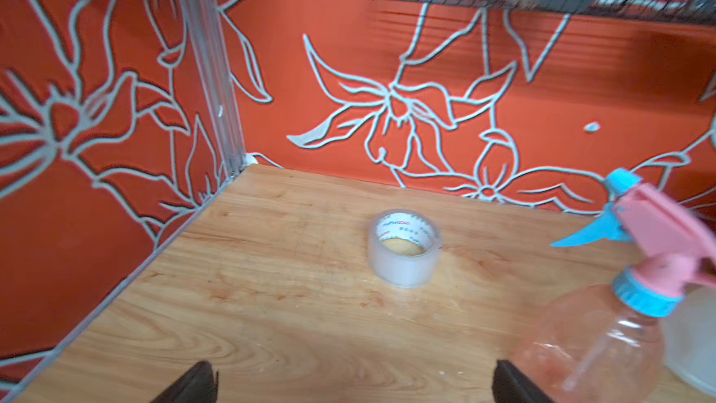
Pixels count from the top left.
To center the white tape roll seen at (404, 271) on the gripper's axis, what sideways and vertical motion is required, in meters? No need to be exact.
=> Right 0.06m, down 0.11m.
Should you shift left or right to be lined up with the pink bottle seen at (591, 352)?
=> Right.
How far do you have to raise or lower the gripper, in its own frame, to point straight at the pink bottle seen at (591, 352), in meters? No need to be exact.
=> Down 0.09m.
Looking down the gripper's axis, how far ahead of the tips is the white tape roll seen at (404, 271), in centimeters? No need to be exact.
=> Roughly 20cm.
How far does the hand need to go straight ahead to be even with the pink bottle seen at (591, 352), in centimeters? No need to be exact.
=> Roughly 8cm.
